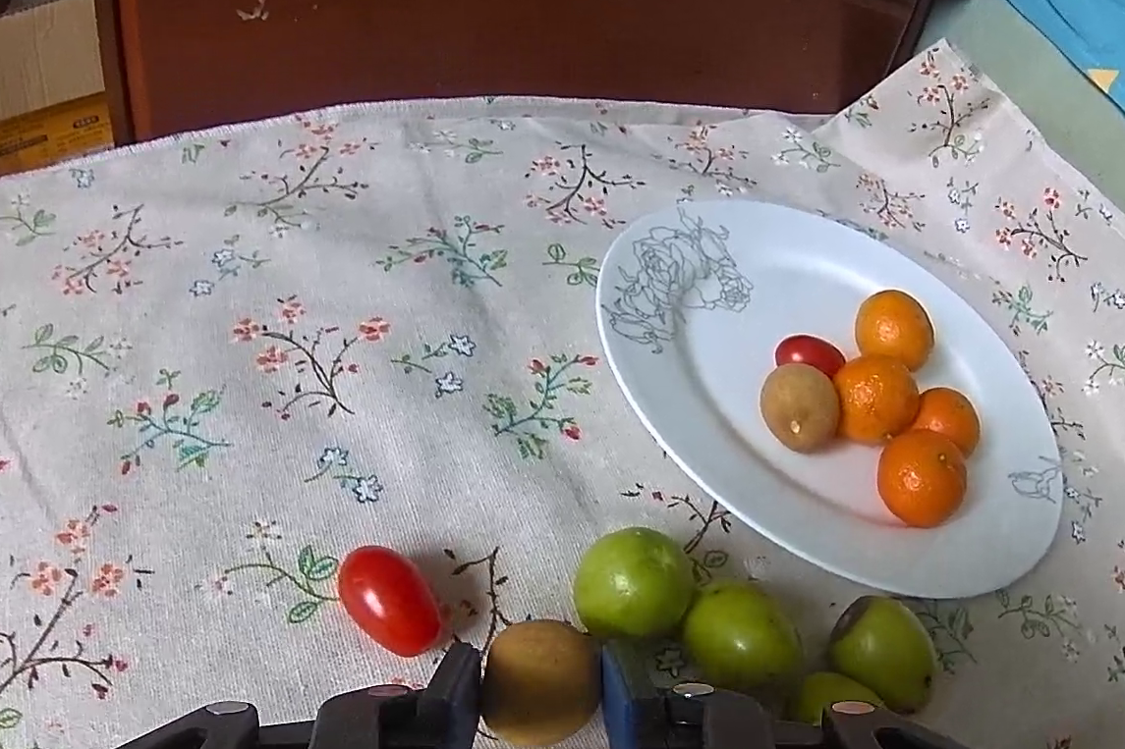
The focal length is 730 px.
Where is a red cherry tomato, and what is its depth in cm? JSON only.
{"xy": [391, 601], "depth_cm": 17.2}
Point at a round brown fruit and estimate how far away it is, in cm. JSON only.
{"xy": [541, 669], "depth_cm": 14.2}
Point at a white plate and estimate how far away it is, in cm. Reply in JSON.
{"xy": [645, 277], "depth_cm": 26.8}
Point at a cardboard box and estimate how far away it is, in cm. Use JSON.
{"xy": [26, 80], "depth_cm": 31.7}
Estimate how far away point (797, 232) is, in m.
0.316
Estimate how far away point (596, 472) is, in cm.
22.6
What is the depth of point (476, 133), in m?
0.320
